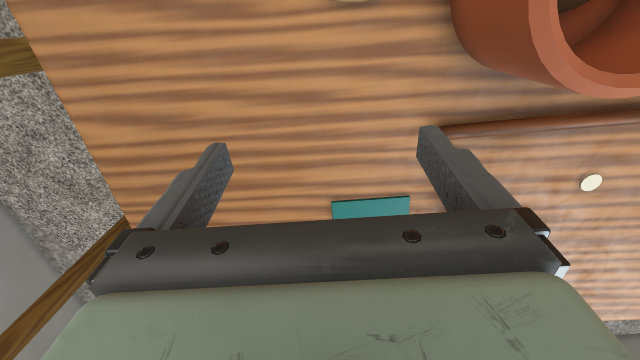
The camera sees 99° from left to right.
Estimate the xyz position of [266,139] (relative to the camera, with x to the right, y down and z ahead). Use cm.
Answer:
(-7.3, -5.5, 37.6)

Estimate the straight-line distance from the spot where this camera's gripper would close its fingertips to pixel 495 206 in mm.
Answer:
95

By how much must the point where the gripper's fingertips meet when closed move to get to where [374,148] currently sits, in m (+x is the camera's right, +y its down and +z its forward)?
(0.074, -0.026, 0.218)

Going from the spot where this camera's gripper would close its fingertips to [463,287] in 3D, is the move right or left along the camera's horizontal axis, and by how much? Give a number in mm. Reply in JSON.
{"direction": "right", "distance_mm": 29}

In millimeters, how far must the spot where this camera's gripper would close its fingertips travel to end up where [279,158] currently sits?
235

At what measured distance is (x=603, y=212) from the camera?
432mm

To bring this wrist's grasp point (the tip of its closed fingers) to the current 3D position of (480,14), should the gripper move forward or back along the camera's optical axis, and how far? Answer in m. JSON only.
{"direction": "forward", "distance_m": 0.082}

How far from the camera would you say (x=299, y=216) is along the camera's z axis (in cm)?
44.0

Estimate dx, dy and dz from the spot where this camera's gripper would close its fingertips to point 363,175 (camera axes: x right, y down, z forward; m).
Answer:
(0.063, 0.012, 0.239)

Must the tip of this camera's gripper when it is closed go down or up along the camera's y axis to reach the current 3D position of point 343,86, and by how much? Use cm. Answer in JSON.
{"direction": "up", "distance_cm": 9.8}

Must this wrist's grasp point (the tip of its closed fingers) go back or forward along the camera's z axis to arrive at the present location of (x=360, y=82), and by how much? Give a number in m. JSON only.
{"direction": "forward", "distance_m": 0.175}

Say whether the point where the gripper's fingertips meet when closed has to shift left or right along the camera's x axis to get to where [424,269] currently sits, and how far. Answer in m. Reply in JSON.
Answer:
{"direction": "right", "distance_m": 0.022}

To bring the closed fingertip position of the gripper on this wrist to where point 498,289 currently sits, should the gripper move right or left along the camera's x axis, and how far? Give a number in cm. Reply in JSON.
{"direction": "right", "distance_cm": 3.5}

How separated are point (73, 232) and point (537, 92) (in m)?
1.945

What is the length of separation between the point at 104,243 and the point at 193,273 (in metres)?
1.330

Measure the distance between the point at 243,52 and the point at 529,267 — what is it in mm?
340

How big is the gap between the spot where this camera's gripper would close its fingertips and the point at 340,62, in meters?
0.205

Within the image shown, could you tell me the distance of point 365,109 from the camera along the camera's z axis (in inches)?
13.95

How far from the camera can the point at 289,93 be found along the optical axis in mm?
345

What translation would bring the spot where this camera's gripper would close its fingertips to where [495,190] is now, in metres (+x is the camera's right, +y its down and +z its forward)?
(0.064, 0.022, -0.062)
